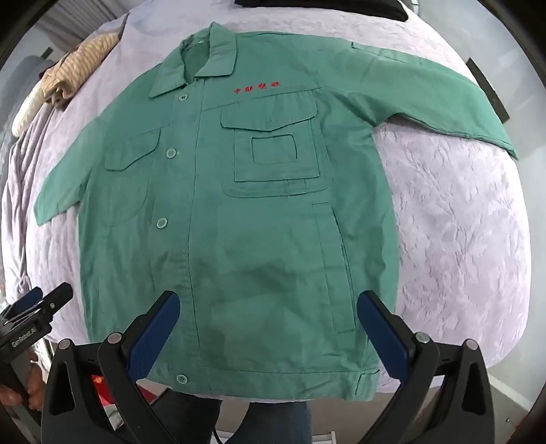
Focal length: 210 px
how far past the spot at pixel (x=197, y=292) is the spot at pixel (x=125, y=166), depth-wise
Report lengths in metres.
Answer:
Roughly 0.050 m.
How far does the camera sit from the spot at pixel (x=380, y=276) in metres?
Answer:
Roughly 0.173 m.
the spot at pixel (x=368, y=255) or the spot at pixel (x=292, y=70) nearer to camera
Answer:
The spot at pixel (x=368, y=255).
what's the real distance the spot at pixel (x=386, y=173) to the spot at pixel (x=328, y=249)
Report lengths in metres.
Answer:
Roughly 0.102 m.
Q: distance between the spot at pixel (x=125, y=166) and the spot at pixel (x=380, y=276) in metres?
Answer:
Roughly 0.351 m.
